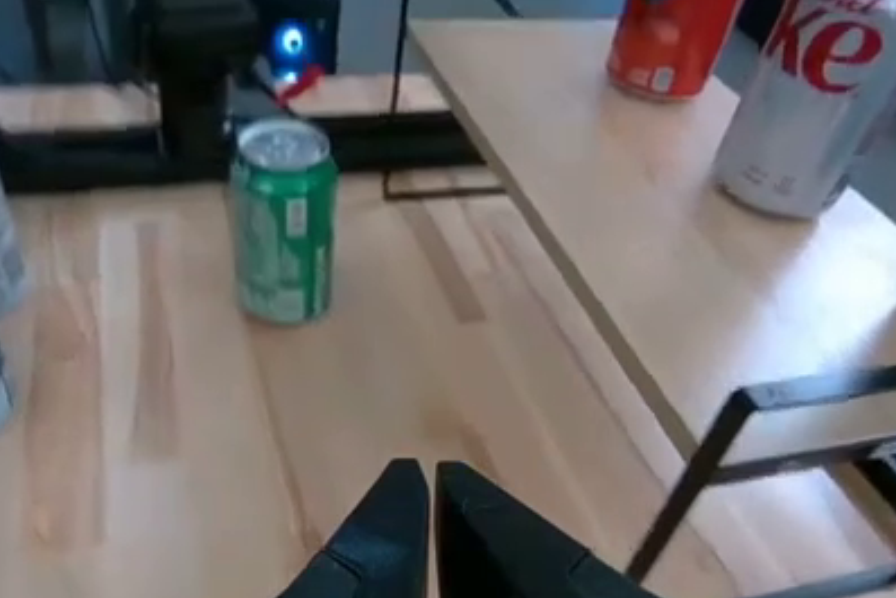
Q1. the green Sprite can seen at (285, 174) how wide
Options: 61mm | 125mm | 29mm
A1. 61mm

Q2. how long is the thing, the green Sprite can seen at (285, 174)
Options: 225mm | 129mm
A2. 129mm

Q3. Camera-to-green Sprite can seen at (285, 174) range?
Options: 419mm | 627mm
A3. 419mm

